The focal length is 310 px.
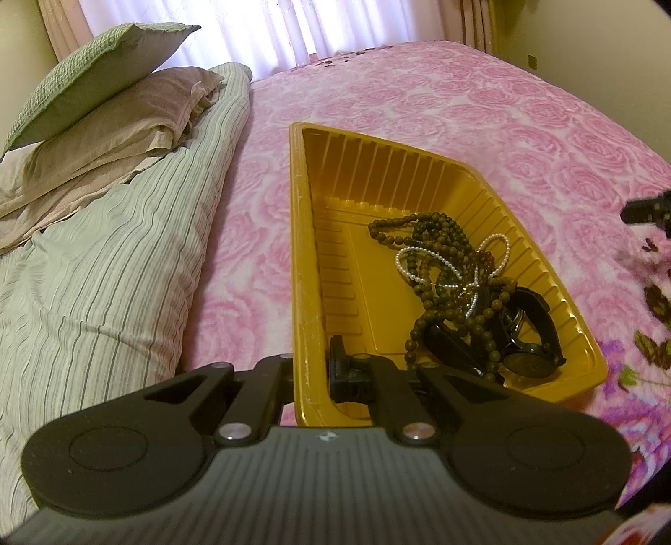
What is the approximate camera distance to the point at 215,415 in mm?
72

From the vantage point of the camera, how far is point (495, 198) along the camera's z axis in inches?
10.10

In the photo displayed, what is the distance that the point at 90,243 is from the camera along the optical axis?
0.288m

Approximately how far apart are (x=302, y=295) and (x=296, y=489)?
0.293ft

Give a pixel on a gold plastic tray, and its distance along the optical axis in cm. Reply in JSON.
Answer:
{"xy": [305, 251], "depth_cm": 14.8}

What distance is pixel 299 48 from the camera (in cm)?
147.4

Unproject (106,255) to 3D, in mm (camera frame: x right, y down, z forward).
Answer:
(-227, -11, 262)

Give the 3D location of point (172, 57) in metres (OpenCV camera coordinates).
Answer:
(-0.934, -1.247, 1.391)

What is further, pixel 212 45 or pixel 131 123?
pixel 212 45

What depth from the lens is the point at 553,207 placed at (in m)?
0.303

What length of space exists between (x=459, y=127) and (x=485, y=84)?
0.290 m

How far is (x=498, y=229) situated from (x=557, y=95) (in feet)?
1.914

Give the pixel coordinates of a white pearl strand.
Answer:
[407, 263]

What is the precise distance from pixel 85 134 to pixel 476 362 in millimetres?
689

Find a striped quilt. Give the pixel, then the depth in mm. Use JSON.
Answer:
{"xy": [97, 293], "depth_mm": 228}

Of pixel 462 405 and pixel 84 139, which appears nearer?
pixel 462 405

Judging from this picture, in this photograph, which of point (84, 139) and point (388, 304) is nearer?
point (388, 304)

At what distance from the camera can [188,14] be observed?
1.214 m

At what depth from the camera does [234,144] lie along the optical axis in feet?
1.897

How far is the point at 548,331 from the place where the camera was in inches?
6.61
